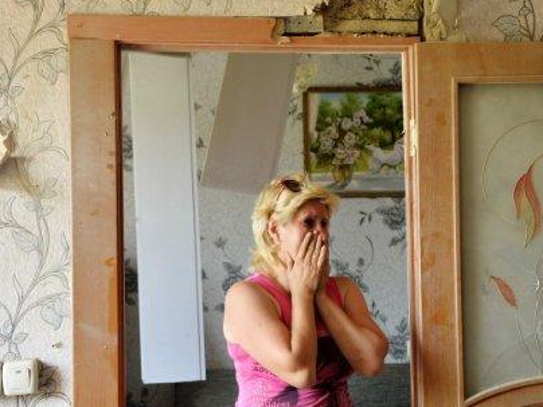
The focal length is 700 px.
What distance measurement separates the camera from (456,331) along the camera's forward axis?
66.0 inches

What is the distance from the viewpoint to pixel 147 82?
2.54 meters

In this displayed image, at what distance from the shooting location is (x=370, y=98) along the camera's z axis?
10.7 feet

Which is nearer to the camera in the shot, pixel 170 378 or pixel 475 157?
pixel 475 157

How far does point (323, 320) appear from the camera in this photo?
5.49 feet

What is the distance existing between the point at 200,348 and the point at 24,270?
148 centimetres

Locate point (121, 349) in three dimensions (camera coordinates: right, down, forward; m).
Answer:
(-0.35, 0.34, 1.67)

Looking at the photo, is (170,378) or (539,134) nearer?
(539,134)

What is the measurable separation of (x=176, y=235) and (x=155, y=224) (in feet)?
0.31

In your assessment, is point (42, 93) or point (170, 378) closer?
point (42, 93)

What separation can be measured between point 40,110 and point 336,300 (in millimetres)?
844

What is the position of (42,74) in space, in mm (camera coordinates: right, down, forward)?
(-546, -308, 1697)

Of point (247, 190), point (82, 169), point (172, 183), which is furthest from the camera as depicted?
point (247, 190)

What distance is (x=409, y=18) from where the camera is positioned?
5.73 ft

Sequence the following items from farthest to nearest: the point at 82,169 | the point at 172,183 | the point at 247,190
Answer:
the point at 247,190
the point at 172,183
the point at 82,169

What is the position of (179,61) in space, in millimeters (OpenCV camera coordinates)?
(-341, -529, 2623)

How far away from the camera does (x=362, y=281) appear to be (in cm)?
326

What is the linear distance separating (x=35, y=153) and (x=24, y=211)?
0.46 feet

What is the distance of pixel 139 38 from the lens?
5.53 feet

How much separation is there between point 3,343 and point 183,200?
3.97 ft

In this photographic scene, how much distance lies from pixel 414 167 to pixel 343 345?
1.53 ft

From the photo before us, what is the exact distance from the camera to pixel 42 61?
1697mm

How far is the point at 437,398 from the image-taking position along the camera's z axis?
1672 mm
